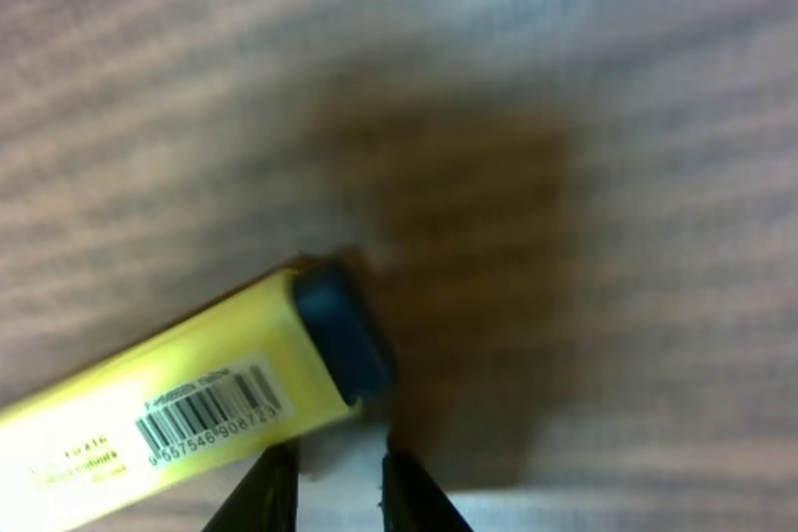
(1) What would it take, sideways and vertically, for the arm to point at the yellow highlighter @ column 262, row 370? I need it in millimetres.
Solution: 13 millimetres to the left and 22 millimetres up, roughly.
